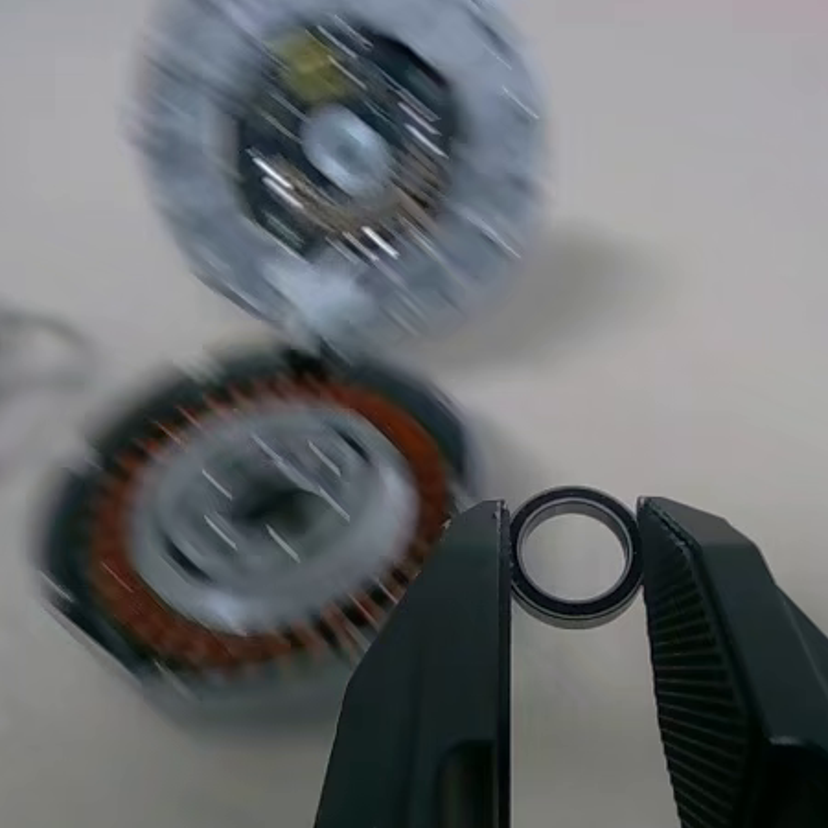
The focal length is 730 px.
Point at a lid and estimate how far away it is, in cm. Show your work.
Position in the image: (343, 144)
Opposite edges: (148, 172), (540, 172)
Apparent span = 540 − 148 = 392 px
True span ≈ 9.2 cm
Distance = focal length × true span / apparent span = 730 × 9.2 / 392 = 17.1 cm
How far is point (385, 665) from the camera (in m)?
0.067
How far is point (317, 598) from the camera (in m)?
0.143
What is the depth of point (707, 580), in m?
0.074
